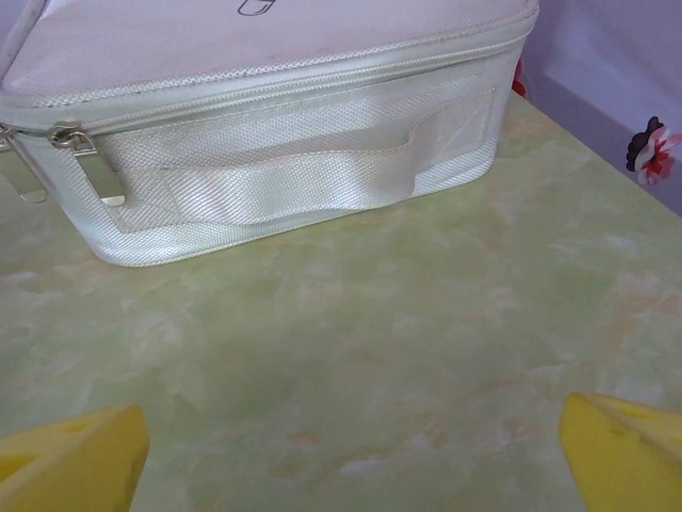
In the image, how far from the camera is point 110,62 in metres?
0.18

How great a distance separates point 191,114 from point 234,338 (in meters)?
0.10

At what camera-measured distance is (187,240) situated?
21.0cm

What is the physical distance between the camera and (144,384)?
17.5cm

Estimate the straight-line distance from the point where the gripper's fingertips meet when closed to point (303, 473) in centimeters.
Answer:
7.2

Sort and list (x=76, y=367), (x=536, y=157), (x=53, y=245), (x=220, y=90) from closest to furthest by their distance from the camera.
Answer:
(x=220, y=90)
(x=76, y=367)
(x=53, y=245)
(x=536, y=157)

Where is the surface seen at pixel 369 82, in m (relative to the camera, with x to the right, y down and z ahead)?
(0.011, -0.074, 0.176)

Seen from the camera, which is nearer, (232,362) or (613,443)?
(613,443)

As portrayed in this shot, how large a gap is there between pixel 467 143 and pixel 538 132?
98mm

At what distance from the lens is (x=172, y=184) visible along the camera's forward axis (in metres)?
0.18

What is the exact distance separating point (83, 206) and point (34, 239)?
0.09 metres

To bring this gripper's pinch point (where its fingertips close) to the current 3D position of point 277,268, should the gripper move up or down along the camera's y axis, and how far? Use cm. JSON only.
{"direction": "up", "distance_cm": 3.0}

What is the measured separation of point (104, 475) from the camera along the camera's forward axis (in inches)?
3.15

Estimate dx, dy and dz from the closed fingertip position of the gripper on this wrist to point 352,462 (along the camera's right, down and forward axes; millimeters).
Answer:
(1, 39, 58)

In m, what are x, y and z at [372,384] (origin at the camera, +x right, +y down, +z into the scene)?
(0.012, 0.053, 0.171)

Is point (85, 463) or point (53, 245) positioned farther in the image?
point (53, 245)

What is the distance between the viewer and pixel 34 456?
0.07 meters

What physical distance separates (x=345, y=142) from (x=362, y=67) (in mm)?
34

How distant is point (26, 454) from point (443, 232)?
0.20 metres

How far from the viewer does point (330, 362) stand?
0.585ft

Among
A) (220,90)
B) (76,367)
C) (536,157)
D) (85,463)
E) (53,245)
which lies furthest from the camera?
(536,157)

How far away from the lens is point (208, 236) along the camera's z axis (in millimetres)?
212

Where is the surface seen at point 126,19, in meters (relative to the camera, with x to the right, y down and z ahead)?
(-0.113, -0.122, 0.212)

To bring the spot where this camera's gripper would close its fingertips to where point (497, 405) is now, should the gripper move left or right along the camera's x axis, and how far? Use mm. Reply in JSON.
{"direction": "right", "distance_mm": 58}

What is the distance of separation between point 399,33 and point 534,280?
0.13 metres

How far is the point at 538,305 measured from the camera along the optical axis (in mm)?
192

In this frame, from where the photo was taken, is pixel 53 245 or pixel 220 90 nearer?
pixel 220 90
